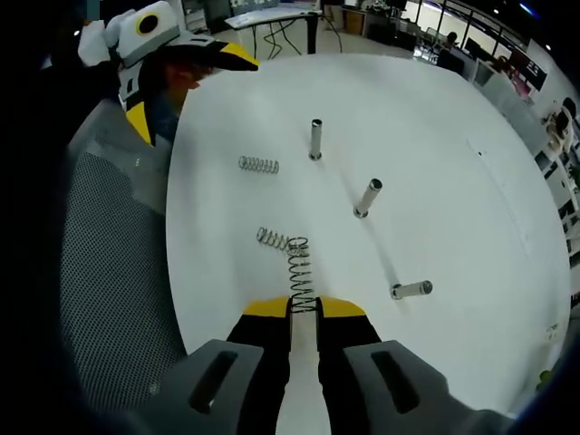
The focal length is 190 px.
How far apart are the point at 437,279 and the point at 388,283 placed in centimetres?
6.8

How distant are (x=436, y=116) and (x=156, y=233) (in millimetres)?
580

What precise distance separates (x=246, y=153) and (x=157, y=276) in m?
0.211

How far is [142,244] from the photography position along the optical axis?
0.631ft

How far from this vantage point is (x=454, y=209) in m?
0.208

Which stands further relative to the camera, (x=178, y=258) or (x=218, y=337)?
(x=178, y=258)

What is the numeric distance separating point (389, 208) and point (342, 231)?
6.7 centimetres

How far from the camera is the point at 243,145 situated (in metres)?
0.265

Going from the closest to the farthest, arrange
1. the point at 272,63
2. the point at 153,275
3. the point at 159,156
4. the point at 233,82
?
the point at 153,275, the point at 159,156, the point at 233,82, the point at 272,63

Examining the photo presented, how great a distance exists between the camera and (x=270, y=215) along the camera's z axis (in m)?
0.214

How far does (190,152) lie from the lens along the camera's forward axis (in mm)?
267

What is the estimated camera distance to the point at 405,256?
0.610 feet

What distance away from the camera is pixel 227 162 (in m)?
0.251

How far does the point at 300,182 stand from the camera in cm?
23.1

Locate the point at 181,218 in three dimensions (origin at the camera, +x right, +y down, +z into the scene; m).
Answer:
(-0.150, 0.005, 0.216)

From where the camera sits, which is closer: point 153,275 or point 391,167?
point 153,275

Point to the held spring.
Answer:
(300, 269)

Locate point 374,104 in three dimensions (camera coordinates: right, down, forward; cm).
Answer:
(15.0, -21.5, 30.9)
